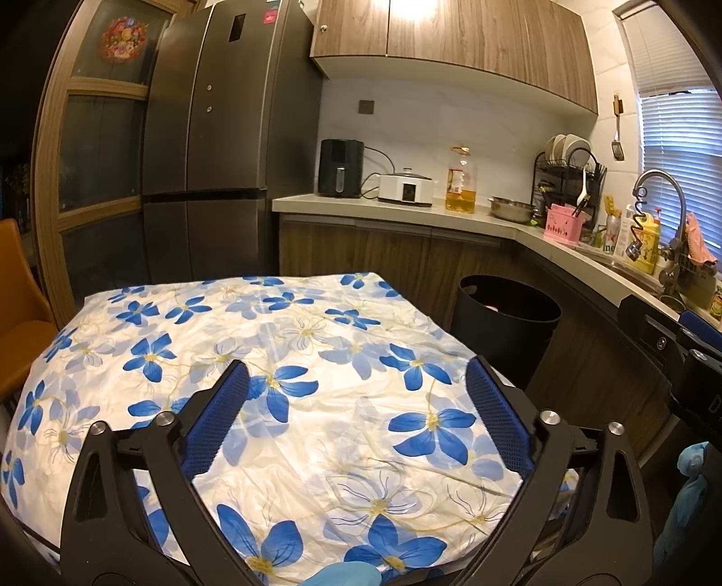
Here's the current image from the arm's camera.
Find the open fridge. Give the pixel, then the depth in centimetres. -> I don't see the open fridge anywhere in the frame.
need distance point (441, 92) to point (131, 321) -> 169.1 cm
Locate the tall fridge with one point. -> (212, 158)
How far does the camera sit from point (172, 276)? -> 109.2 cm
